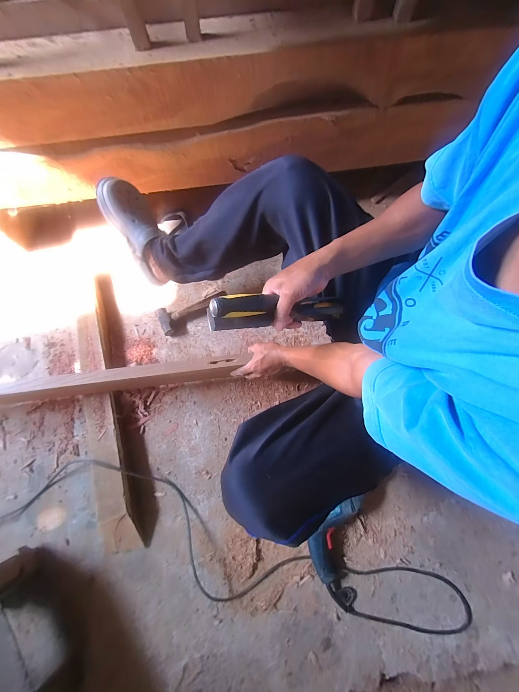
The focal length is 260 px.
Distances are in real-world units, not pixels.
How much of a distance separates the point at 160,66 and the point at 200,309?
575 millimetres

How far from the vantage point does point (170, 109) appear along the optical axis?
65.7 cm

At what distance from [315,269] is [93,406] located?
69.5 centimetres

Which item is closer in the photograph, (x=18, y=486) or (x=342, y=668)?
(x=342, y=668)

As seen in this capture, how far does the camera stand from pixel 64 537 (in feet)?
2.107

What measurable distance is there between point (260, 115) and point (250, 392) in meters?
0.770

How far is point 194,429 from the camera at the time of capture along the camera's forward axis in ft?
2.382

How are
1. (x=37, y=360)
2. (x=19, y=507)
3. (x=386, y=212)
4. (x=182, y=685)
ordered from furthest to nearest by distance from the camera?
(x=37, y=360), (x=19, y=507), (x=182, y=685), (x=386, y=212)

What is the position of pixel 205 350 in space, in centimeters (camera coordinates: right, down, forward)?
(-17.2, 1.5, 81.3)

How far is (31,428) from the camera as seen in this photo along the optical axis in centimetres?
73.5

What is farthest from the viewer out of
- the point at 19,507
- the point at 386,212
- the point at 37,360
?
the point at 37,360

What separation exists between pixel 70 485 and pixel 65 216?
2.746ft

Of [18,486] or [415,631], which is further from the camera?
[18,486]

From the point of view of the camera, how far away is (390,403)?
0.887 ft

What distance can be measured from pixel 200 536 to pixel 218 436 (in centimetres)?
23.9

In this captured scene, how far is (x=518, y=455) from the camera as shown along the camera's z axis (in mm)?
156

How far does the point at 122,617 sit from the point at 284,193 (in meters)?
0.955

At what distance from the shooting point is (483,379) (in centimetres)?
18.3

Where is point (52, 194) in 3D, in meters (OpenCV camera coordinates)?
(-0.660, -0.483, 0.816)

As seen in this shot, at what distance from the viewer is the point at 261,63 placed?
60.2 centimetres

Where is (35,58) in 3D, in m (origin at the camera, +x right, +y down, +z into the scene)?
(-0.534, -0.687, 0.610)

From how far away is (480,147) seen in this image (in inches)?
9.51

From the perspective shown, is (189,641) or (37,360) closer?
(189,641)
